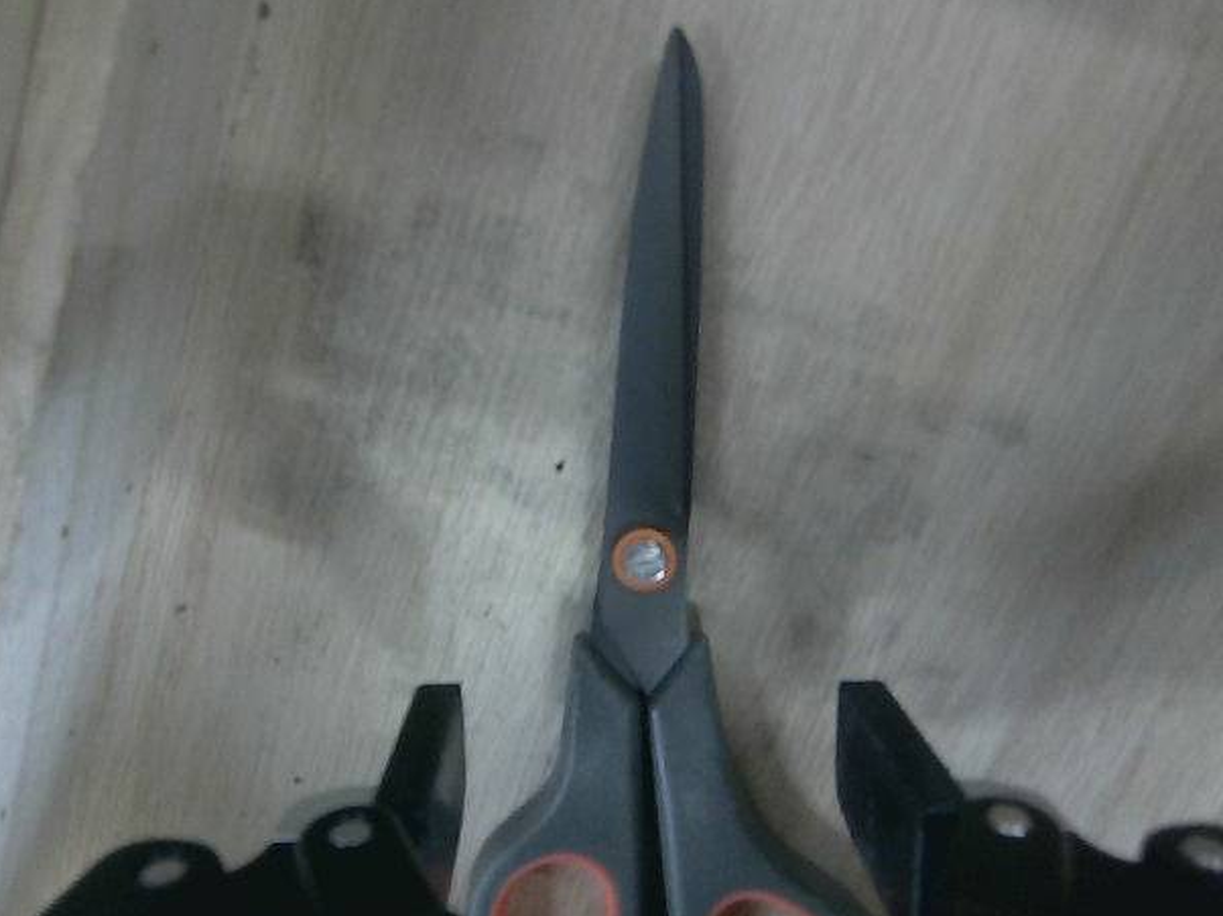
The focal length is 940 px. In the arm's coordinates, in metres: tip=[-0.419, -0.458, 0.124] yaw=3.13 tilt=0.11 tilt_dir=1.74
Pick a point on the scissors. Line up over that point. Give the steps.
Scissors: pixel (642, 803)
Spot straight below the gripper: (650, 786)
Offset right in the picture: about -0.003 m
Offset up in the picture: about 0.004 m
Picture right, in the arm's axes = (cos(yaw), sin(yaw)) = (cos(3.13), sin(3.13)) = (-1.000, 0.012)
Picture up, in the arm's axes = (-sin(yaw), cos(yaw)) = (-0.012, -1.000)
Move = offset right * picture right + offset up * picture up = -0.003 * (-1.000, 0.012) + 0.004 * (-0.012, -1.000) = (0.003, -0.004) m
Goal = tip + move = (-0.419, -0.458) + (0.003, -0.004) = (-0.416, -0.462) m
Length of the move = sqrt(0.003^2 + (-0.004)^2) = 0.005 m
Lined up already (within 0.02 m)? 0.005 < 0.02, so yes
